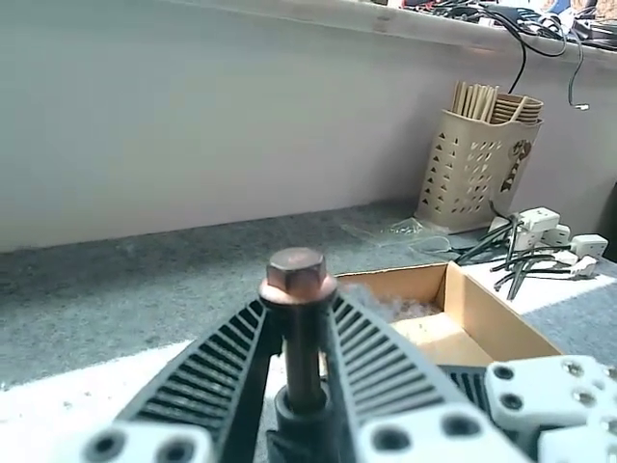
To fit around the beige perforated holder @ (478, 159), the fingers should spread 14.4 cm.
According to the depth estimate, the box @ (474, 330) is 39.9 cm from the camera.
